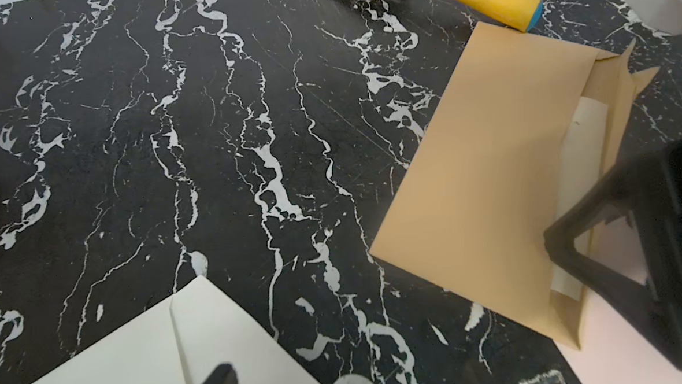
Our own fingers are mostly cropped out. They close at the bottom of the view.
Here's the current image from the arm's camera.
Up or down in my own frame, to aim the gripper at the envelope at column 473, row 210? down
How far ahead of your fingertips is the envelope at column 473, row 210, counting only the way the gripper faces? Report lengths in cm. 12.7
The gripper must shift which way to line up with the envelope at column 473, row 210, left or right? right
